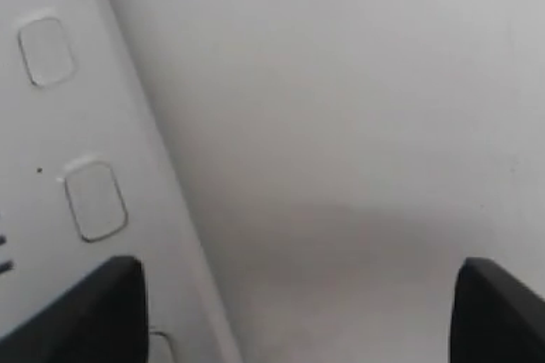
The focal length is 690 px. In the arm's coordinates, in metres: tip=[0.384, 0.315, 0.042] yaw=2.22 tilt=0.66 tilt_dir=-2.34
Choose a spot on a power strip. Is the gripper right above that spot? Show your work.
Power strip: pixel (3, 160)
Where the gripper would land: (315, 348)
Offset right in the picture ≈ -0.073 m
Offset up in the picture ≈ 0.043 m
Picture right, in the arm's axes = (cos(yaw), sin(yaw)) = (cos(2.22), sin(2.22)) = (-0.605, 0.797)
Picture up, in the arm's axes = (-sin(yaw), cos(yaw)) = (-0.797, -0.605)
Move = offset right × picture right + offset up × picture up = -0.073 × (-0.605, 0.797) + 0.043 × (-0.797, -0.605) = (0.010, -0.084) m
Target = tip + move = (0.384, 0.315) + (0.010, -0.084) = (0.394, 0.231) m
Length of the move = √(0.010² + (-0.084)²) = 0.085 m
Lined up (within 0.02 m)? 0.085 ≥ 0.02, so no
